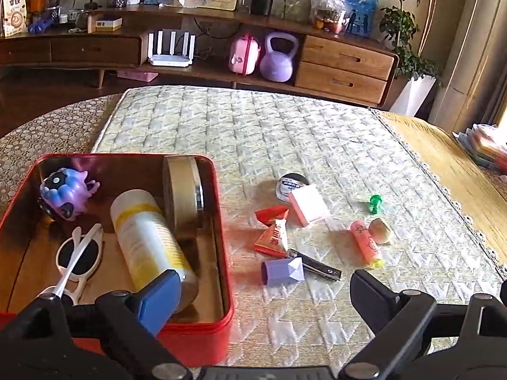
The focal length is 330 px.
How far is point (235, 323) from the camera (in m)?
0.246
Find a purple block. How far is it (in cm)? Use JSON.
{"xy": [285, 271], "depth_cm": 27.8}
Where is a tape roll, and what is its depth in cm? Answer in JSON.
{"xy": [180, 170], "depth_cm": 25.5}
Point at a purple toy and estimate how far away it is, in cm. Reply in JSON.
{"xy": [65, 191], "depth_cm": 25.2}
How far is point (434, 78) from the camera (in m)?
1.650
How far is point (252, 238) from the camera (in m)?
0.325
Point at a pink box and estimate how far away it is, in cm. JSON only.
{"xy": [131, 74], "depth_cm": 174.3}
